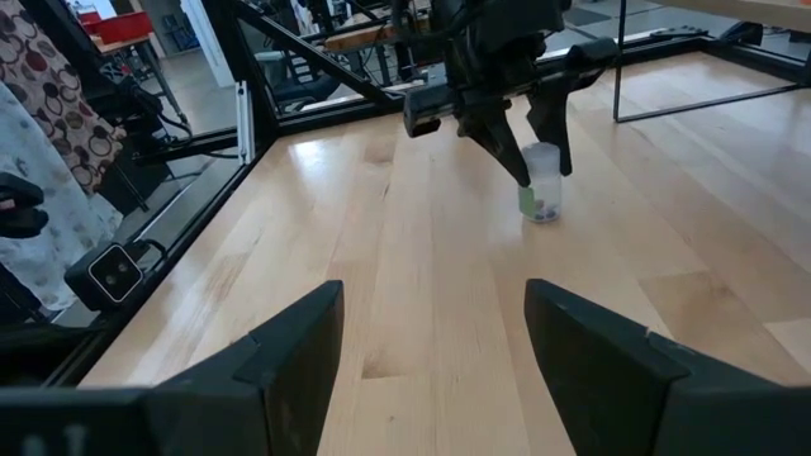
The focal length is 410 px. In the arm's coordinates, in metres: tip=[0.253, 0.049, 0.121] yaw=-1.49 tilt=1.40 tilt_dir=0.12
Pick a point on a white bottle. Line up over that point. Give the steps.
White bottle: at (539, 196)
Spot straight below the gripper: below the image
Gap right in the image ≈ 0.082 m
Gap up in the image ≈ 0.224 m
Image right, in the arm's axes = (cos(yaw), sin(yaw)) = (cos(-1.49), sin(-1.49)) = (0.081, -0.997)
Image up, in the arm's axes = (-sin(yaw), cos(yaw)) = (0.997, 0.081)
Move = gap right × image right + gap up × image up = 0.082 × (0.081, -0.997) + 0.224 × (0.997, 0.081) = (0.230, -0.064) m
Target = tip + move = (0.253, 0.049) + (0.230, -0.064) = (0.483, -0.015) m
Length of the move = √(0.230² + (-0.064)²) = 0.239 m
Lined up to begin with (within 0.02 m)? 0.239 ≥ 0.02, so no
